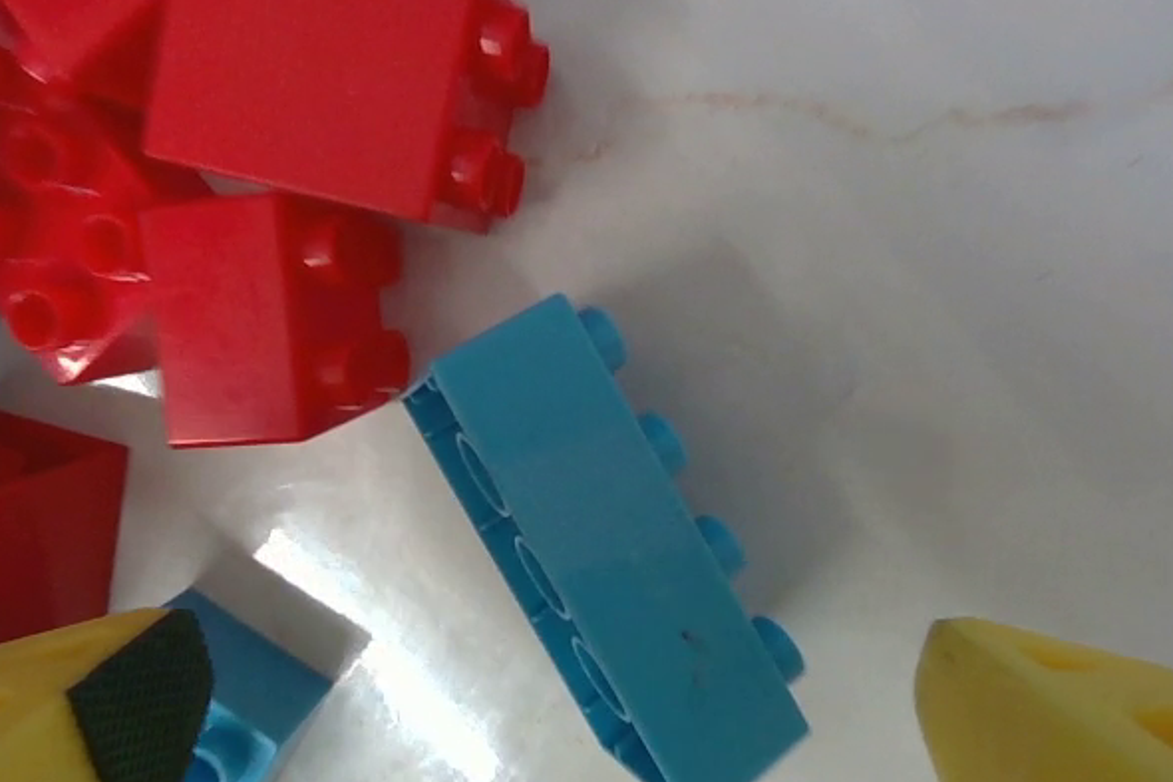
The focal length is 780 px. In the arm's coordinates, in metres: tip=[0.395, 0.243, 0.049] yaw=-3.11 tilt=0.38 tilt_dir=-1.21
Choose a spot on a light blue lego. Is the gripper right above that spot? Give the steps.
Light blue lego: pixel (561, 480)
Going straight down, the gripper lands at: (558, 649)
Offset right in the picture ≈ 0.000 m
Offset up in the picture ≈ 0.021 m
Picture right, in the arm's axes = (cos(yaw), sin(yaw)) = (cos(-3.11), sin(-3.11)) = (-1.000, -0.032)
Picture up, in the arm's axes = (-sin(yaw), cos(yaw)) = (0.032, -1.000)
Move = offset right · picture right + offset up · picture up = 0.000 · (-1.000, -0.032) + 0.021 · (0.032, -1.000) = (0.001, -0.021) m
Goal = tip + move = (0.395, 0.243) + (0.001, -0.021) = (0.396, 0.222) m
Length of the move = √(0.001² + (-0.021)²) = 0.021 m
Lined up (within 0.02 m)? 0.021 ≥ 0.02, so no
